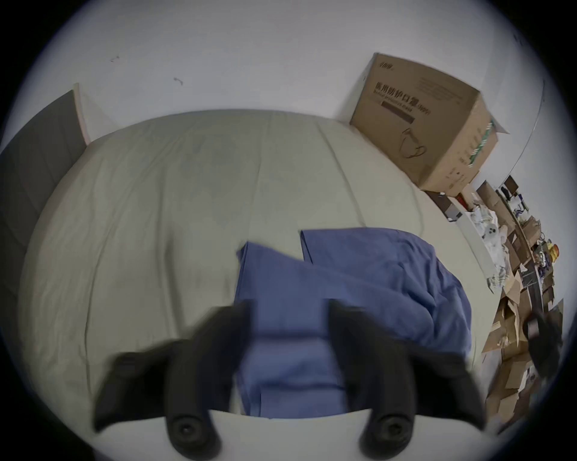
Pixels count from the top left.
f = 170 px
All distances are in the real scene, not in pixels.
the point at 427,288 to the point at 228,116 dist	83.9 cm.
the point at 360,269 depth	25.5 cm.
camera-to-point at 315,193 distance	34.7 cm.
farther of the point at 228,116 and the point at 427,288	The point at 228,116.
